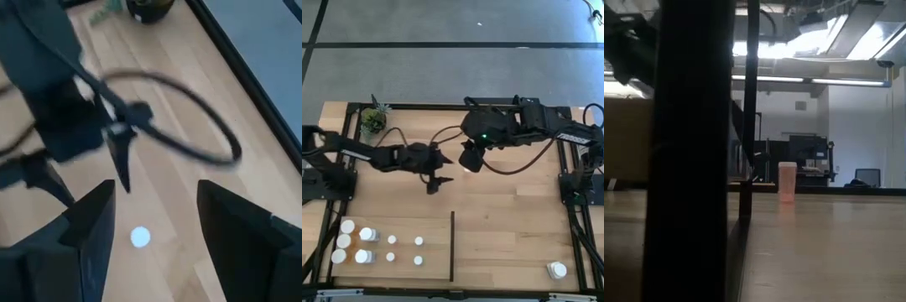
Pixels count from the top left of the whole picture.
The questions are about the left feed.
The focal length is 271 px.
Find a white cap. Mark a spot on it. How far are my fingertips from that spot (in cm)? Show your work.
Where the fingertips would meet: pixel (153, 196), depth ≈ 10.9 cm
White cap: pixel (141, 237), depth ≈ 41.8 cm
Forward = object depth - fingertip depth = 41.8 - 10.9 = 30.9 cm
Right of the fingertips ≈ 1.2 cm
Down from the fingertips ≈ 11.8 cm
Straight-line distance = sqrt(forward^2 + right^2 + down^2) = sqrt(30.9^2 + 1.2^2 + 11.8^2) = 33.1 cm
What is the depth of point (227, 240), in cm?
8.0
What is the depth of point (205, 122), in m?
0.490
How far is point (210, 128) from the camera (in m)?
0.486
